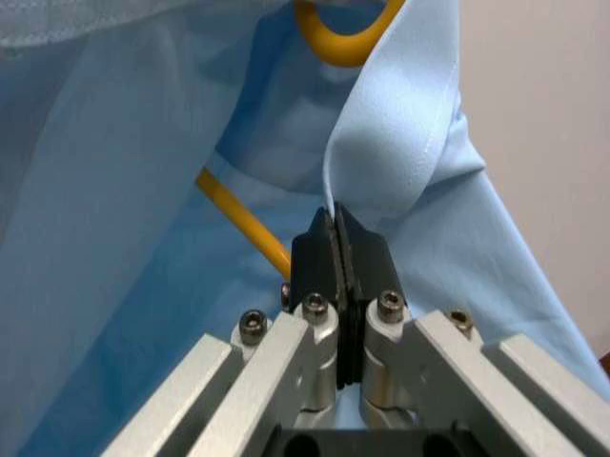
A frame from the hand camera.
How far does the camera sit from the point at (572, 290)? Approx. 21 in.
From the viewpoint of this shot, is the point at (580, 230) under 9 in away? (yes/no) No.
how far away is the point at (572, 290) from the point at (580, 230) Approx. 3 in.
